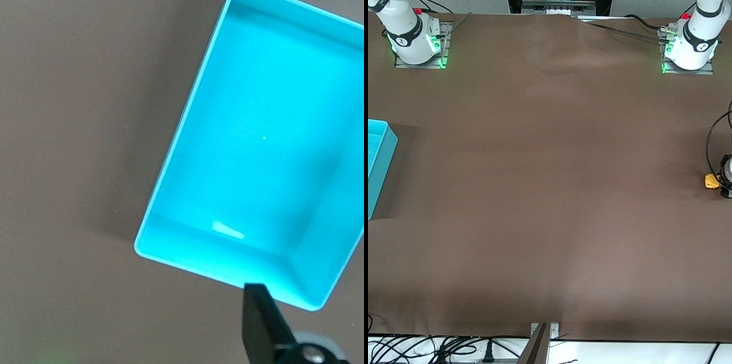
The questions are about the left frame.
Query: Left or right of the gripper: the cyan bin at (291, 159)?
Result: right
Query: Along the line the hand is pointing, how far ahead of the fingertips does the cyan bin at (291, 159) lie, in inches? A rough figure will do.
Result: I'd say 16 in.
